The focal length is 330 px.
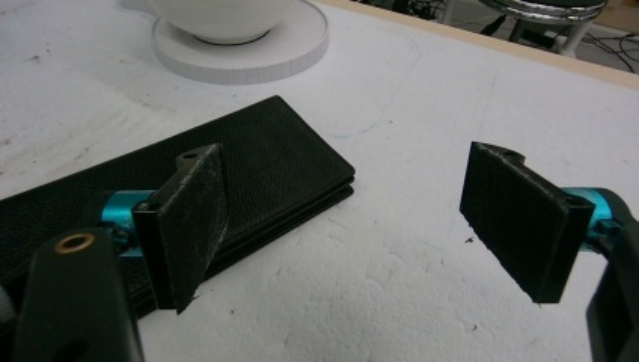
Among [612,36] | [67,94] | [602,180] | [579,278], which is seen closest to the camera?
[579,278]

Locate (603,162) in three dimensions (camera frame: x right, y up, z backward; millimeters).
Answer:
(197, 13, -225)

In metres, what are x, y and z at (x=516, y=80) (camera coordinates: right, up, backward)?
(0.175, 0.089, -0.289)

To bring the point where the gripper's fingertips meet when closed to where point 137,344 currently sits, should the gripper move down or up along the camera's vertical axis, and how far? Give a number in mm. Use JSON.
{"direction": "down", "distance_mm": 17}

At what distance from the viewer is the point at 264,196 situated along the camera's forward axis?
0.579ft

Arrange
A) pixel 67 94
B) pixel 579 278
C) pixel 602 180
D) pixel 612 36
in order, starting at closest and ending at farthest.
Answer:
pixel 579 278 → pixel 602 180 → pixel 67 94 → pixel 612 36

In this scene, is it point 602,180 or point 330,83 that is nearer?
point 602,180

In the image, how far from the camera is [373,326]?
0.151 metres

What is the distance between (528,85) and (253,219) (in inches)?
10.49

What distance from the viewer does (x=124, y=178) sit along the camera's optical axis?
0.179 metres

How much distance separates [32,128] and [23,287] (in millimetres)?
230

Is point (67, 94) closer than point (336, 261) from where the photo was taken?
No

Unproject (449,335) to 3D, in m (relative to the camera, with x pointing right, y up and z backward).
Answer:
(0.060, -0.071, -0.149)

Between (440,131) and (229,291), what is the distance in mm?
180

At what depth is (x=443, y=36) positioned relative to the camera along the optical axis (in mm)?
339

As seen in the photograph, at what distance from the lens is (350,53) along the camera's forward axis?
310 mm

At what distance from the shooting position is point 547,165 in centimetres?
22.2

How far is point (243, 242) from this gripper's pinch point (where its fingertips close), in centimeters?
7.3

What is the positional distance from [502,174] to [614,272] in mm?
33

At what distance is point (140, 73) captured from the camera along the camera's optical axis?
27.9 centimetres

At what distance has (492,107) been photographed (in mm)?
261

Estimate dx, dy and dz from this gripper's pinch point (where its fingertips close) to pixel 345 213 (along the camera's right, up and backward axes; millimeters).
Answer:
(7, -13, -79)

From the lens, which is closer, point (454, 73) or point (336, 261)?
point (336, 261)

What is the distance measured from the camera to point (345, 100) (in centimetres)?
26.2

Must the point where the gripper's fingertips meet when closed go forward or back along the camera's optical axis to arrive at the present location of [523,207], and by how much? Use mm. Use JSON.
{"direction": "back", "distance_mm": 29}

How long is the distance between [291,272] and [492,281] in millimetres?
103

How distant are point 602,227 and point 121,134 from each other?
0.848ft
